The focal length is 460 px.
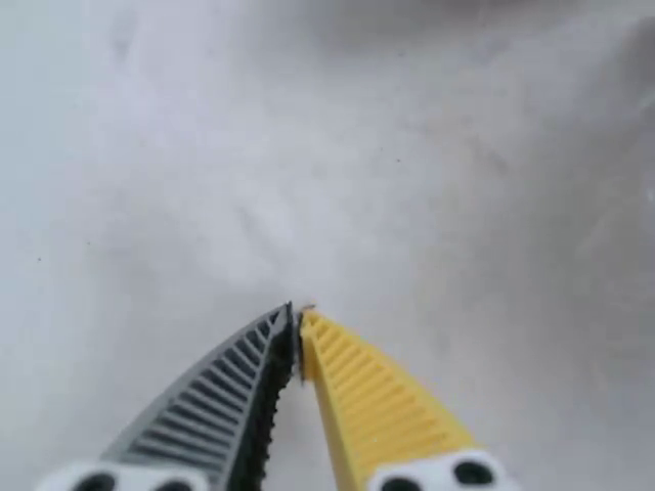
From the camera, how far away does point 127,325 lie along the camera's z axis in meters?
0.18

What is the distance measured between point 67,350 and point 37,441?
0.04 meters

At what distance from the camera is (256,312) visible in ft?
0.54

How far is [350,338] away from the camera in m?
0.12

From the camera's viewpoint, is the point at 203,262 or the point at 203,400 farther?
the point at 203,262

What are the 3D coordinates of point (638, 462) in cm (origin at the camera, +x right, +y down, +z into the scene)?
(8.6, 6.0, 12.7)

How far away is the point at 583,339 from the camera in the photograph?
13.5 centimetres

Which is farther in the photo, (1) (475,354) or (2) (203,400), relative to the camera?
(1) (475,354)

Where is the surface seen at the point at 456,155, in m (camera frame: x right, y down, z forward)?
(0.041, -0.030, 0.150)

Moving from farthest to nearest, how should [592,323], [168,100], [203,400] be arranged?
[168,100], [592,323], [203,400]

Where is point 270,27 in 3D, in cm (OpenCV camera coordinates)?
(-2.2, -8.3, 17.5)

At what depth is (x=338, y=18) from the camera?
169mm

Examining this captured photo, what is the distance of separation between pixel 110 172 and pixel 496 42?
6.04 inches

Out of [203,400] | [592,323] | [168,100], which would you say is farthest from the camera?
[168,100]

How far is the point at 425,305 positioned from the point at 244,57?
0.374 ft

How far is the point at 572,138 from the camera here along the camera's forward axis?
143 millimetres

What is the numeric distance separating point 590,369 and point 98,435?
173 millimetres

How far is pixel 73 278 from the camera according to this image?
0.19m

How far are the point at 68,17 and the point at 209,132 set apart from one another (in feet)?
0.31

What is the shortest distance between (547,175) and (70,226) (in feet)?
0.60

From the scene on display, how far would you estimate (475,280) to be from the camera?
0.14 meters

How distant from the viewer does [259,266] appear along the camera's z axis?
0.540 ft
